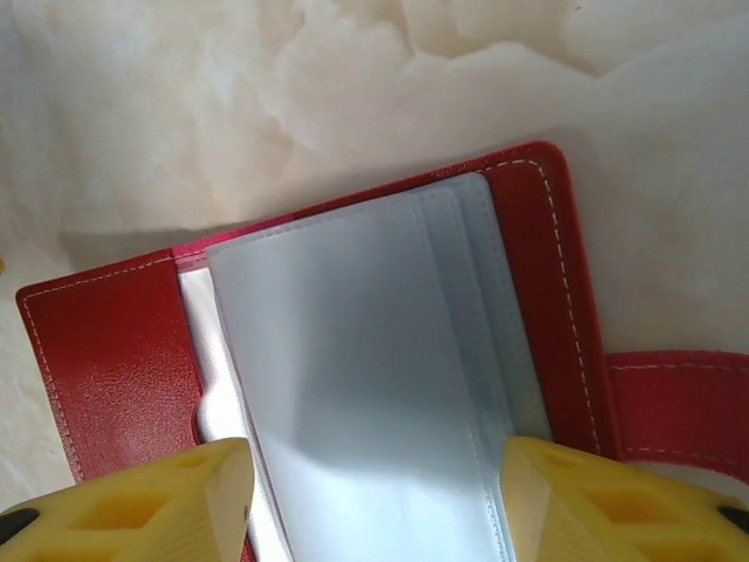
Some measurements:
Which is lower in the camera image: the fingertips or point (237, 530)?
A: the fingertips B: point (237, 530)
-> B
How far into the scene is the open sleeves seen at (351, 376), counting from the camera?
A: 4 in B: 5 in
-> A
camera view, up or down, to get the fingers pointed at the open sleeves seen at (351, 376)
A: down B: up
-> B
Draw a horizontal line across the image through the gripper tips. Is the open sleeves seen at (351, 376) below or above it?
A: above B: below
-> A
